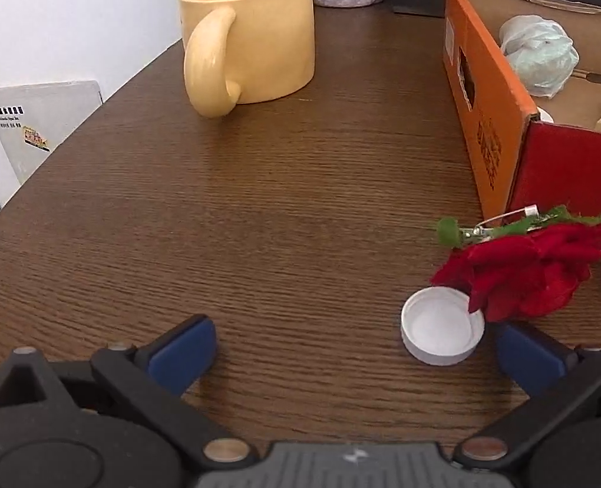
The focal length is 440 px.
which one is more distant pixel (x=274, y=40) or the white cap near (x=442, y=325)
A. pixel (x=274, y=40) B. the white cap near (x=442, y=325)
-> A.
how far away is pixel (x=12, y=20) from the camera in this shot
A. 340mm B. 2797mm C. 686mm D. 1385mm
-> C.
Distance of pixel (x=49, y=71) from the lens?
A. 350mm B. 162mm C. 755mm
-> C.
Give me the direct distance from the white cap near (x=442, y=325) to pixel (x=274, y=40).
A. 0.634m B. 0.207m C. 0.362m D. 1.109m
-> B.
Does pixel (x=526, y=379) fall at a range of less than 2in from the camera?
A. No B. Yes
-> A.
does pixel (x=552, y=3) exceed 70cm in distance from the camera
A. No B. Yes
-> A.
